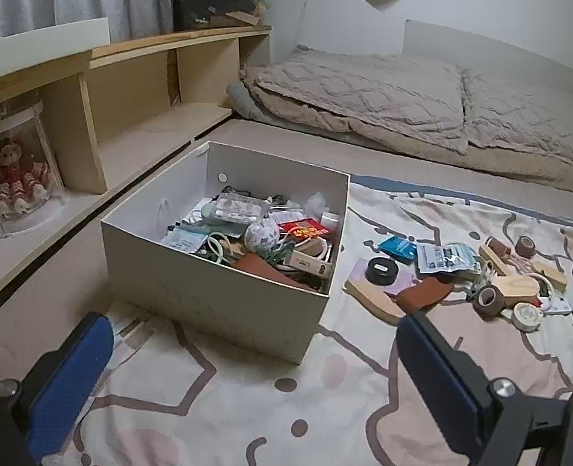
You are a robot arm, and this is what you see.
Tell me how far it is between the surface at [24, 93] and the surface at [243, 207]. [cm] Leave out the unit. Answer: 44.4
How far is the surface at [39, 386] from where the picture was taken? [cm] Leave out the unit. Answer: 6.2
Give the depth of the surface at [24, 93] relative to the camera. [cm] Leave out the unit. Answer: 42.5
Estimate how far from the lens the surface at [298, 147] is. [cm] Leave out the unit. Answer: 93.4
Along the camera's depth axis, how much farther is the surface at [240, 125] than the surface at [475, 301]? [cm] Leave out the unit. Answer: 57.8
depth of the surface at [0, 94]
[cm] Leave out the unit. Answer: 31.9
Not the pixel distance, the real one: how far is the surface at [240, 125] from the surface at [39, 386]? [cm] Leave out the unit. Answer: 104.4
